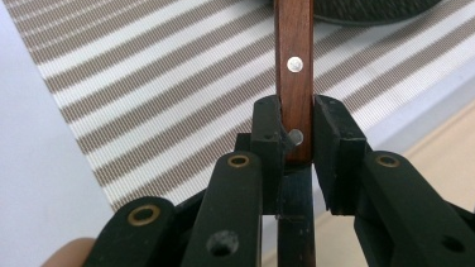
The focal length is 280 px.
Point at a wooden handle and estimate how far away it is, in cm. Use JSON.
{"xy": [288, 77], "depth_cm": 9.4}
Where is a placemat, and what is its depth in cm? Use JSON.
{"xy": [148, 36], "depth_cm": 18.7}
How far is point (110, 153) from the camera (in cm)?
16.6
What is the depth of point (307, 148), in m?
0.095
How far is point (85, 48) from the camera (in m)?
0.181
